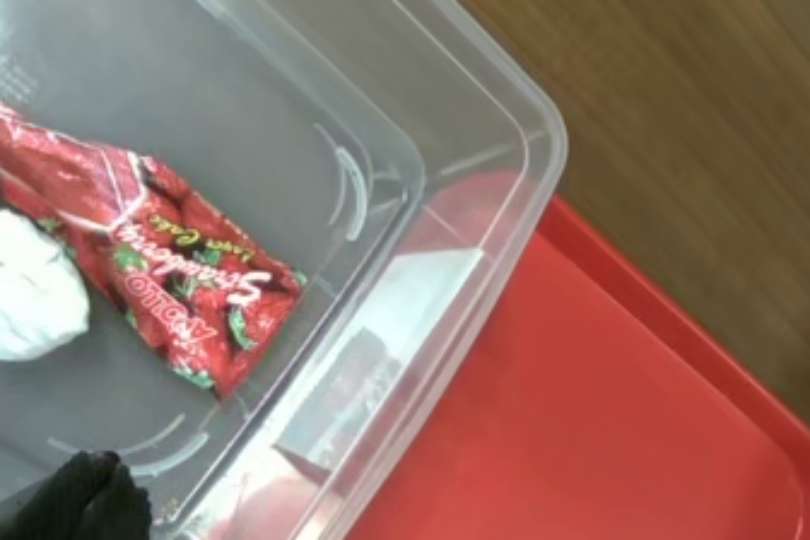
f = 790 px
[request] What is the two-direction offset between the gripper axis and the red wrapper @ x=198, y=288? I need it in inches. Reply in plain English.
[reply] It's 4.4 inches to the left and 2.8 inches down.
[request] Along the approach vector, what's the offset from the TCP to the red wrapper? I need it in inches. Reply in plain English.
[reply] Approx. 6.4 inches.
